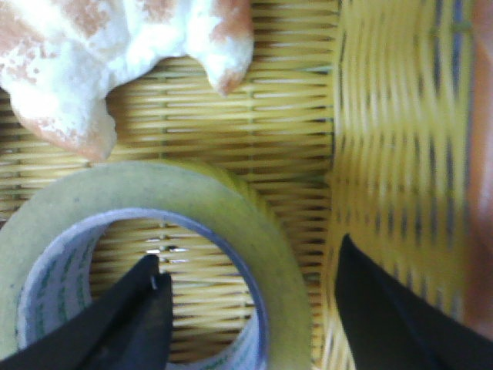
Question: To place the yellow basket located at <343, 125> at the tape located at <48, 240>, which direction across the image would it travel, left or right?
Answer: left

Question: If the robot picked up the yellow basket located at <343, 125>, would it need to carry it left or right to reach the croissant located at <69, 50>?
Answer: left

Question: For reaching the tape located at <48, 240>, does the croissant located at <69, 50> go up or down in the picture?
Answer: down

